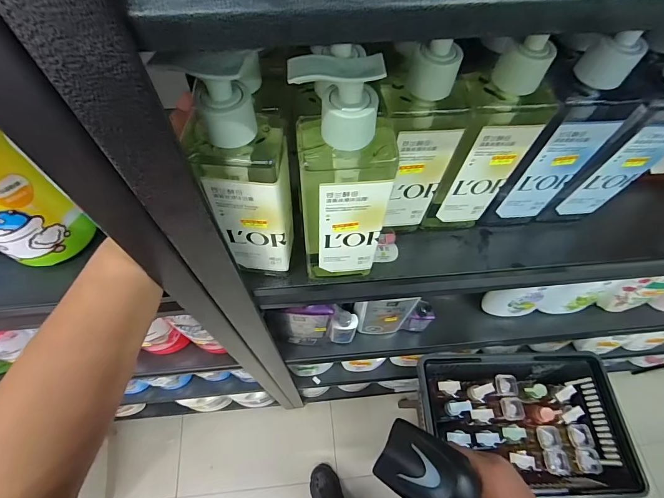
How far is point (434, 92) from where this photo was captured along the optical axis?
0.261m

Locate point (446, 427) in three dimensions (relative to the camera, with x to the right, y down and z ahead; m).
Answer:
(0.291, 0.455, 0.864)

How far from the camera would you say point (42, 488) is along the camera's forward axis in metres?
0.242

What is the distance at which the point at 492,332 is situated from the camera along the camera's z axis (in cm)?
72.4

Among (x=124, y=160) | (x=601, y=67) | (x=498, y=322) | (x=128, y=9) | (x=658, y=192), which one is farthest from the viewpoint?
(x=498, y=322)

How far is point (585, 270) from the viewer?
38.7 cm

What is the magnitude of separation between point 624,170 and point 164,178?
409mm

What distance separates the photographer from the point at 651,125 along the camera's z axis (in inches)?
11.73

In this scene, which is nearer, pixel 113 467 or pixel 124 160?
pixel 124 160

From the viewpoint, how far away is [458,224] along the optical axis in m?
0.417

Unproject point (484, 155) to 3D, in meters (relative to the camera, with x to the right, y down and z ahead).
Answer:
(0.133, -0.081, 0.310)

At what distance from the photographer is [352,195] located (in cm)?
25.7

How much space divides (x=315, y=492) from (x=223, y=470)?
14.75 inches

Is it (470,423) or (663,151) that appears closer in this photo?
(663,151)

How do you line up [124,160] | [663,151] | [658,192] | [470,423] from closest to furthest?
[124,160] < [663,151] < [658,192] < [470,423]

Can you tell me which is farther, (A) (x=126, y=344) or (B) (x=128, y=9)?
(A) (x=126, y=344)

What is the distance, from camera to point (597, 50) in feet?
0.868

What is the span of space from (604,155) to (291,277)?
1.041ft

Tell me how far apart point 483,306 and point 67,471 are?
0.695 meters

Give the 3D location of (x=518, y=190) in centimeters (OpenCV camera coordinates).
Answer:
(19.1, -5.9, 36.3)

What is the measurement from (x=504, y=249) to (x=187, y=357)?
1.967ft

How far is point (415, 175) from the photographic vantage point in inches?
12.77

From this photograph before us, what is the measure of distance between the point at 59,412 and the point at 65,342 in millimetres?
52
